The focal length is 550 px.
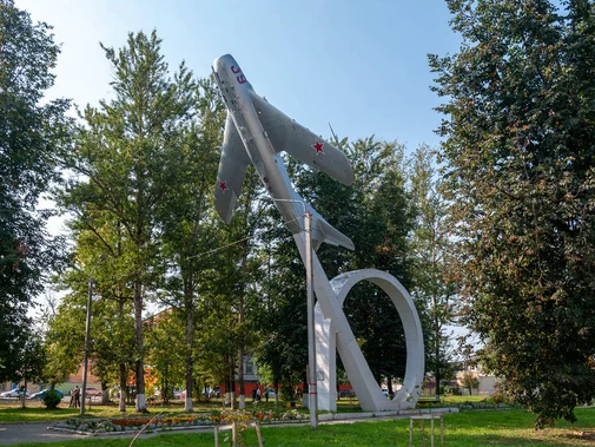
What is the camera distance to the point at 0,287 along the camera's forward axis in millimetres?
17757

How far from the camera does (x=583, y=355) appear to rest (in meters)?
15.3

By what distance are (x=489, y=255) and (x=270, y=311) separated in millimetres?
17026

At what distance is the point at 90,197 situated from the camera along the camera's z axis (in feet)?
84.3

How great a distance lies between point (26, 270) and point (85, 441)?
7015 mm

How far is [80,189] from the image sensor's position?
25.2 m

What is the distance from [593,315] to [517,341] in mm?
2007

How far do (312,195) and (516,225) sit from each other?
62.5 ft

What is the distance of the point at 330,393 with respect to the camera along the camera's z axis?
19396 mm

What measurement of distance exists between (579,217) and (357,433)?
26.5 ft

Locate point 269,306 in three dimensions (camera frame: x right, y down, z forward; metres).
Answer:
(-1.61, 4.68, 31.01)

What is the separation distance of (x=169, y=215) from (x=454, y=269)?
14881 mm

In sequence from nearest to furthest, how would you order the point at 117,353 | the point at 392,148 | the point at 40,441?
the point at 40,441 → the point at 117,353 → the point at 392,148

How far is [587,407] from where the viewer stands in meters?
29.5

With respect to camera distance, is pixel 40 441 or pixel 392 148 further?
pixel 392 148

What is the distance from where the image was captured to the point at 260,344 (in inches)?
1203

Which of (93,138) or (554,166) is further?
(93,138)

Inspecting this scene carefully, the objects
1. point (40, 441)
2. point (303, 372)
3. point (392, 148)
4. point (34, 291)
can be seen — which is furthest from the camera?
point (392, 148)

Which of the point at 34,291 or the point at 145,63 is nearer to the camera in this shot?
the point at 34,291

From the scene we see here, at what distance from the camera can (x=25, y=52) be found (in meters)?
20.4

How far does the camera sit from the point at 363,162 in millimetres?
36756

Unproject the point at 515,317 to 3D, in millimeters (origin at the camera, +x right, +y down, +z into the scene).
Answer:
(5892, 2549, 14955)

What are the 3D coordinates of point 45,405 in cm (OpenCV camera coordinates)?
(-1446, 1040, 3105)
